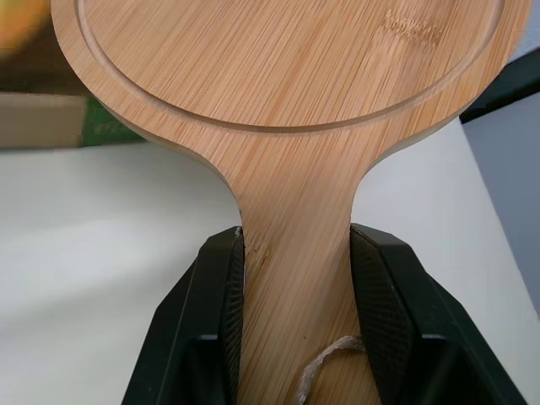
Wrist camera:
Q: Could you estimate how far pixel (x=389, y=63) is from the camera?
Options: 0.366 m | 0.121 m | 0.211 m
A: 0.121 m
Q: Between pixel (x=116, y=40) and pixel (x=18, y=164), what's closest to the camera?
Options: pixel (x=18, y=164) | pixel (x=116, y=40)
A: pixel (x=116, y=40)
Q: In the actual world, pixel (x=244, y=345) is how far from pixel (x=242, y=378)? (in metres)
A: 0.008 m.
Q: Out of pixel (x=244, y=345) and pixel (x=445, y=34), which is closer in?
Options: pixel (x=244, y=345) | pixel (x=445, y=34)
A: pixel (x=244, y=345)
